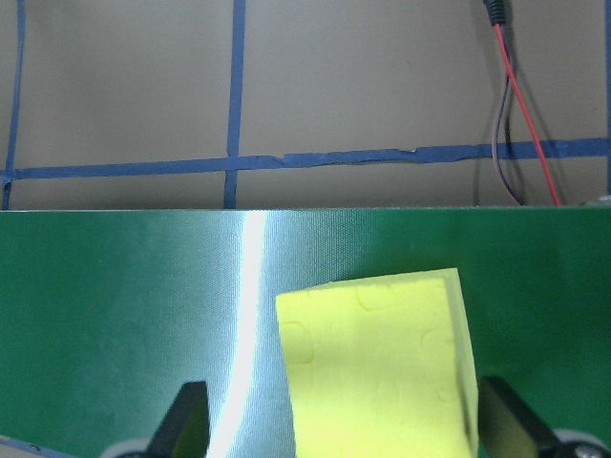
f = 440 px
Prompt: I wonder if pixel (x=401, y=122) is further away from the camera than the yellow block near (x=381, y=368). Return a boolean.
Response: True

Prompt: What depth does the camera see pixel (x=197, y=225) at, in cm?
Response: About 24.9 cm.

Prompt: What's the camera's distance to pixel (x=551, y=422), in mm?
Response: Pixel (x=551, y=422) sits about 180 mm away.

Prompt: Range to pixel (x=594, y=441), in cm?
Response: 17.5 cm, roughly.

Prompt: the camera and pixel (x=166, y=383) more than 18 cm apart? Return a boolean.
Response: True

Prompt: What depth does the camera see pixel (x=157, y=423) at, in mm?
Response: That's 246 mm.

